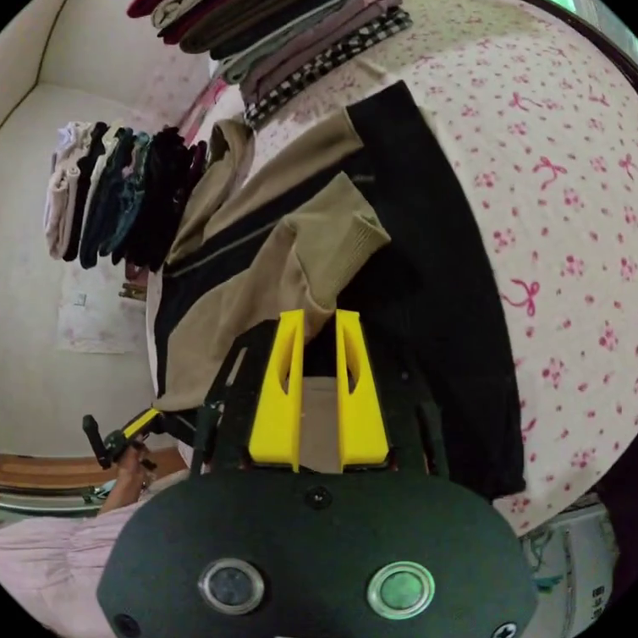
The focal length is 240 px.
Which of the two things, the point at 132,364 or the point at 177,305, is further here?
the point at 132,364

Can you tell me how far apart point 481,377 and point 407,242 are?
132mm

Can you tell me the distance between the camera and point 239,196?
386 millimetres

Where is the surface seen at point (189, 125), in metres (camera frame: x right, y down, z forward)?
(-1.194, -1.775, 1.548)

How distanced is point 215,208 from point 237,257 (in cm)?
16.9

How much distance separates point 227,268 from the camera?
39.5 centimetres

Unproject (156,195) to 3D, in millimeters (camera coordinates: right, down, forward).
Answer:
(-454, -343, 519)

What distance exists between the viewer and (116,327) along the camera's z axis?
170.1cm

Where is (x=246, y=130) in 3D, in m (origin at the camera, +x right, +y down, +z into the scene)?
(-0.165, -0.430, 0.427)

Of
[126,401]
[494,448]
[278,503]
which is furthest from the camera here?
[126,401]

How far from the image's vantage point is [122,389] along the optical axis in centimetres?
163.8

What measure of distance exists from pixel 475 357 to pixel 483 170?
0.561 ft

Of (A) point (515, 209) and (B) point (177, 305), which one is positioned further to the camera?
(B) point (177, 305)

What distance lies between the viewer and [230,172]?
1.415ft

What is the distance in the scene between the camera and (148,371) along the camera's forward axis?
1.873 metres

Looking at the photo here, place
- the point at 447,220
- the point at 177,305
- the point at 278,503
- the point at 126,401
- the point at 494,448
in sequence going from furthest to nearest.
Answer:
the point at 126,401 → the point at 177,305 → the point at 447,220 → the point at 494,448 → the point at 278,503

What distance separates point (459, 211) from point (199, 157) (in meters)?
0.758

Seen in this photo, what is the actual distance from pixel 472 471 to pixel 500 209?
22.3cm

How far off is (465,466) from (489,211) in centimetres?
21.9

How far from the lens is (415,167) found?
19.1 cm

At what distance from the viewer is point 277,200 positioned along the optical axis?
32.2cm

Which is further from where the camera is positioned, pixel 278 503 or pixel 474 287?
pixel 474 287

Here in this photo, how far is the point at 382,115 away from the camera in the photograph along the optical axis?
0.196m
